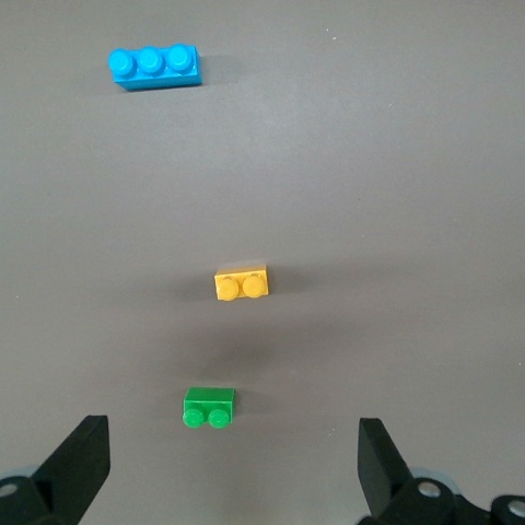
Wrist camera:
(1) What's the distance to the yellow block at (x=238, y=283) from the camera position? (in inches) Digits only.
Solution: 20.4
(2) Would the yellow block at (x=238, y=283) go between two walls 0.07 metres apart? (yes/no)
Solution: yes
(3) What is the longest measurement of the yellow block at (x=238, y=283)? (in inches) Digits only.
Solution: 2.5
